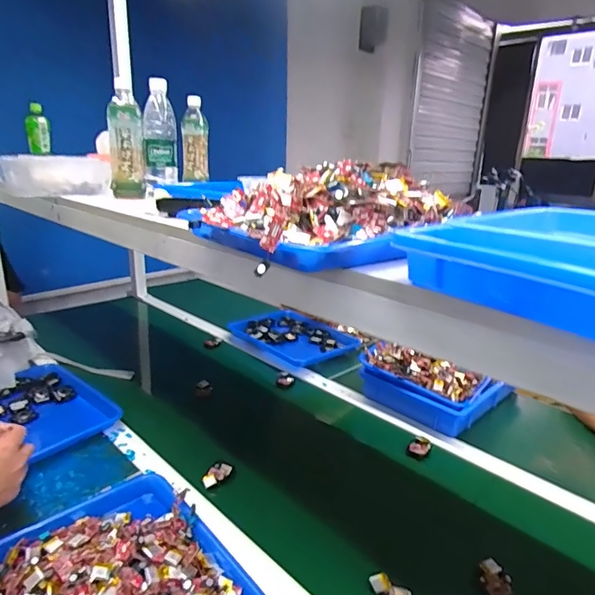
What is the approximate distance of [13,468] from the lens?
582 mm

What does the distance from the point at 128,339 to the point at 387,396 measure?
967mm

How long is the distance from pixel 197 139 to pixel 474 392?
812 millimetres

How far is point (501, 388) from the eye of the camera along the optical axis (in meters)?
0.932

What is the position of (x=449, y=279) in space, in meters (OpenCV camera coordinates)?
(0.112, -0.014, 0.332)

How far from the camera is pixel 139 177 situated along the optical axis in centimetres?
86.2

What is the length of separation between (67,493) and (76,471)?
8.2 cm

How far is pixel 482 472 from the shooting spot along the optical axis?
76.1 centimetres

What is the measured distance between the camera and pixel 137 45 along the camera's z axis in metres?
1.423

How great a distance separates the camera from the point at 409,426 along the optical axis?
91.0 centimetres

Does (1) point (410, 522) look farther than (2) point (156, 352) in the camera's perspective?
No

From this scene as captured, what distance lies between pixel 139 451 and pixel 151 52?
1.318 m

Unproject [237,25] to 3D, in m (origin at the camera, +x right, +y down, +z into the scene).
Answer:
(-0.245, -1.105, 1.835)

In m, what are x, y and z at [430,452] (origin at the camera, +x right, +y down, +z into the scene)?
(0.238, 0.276, 0.804)

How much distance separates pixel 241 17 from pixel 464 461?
6.061 ft

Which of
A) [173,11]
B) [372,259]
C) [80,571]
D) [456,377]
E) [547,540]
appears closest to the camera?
[372,259]

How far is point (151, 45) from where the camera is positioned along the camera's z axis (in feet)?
4.900

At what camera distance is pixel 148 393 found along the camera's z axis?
1.655m

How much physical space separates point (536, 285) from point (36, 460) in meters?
0.792

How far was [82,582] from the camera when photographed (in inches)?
18.97

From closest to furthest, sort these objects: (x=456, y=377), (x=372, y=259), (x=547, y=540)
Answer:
(x=372, y=259)
(x=547, y=540)
(x=456, y=377)

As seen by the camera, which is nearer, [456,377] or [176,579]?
[176,579]

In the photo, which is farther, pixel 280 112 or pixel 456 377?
pixel 280 112
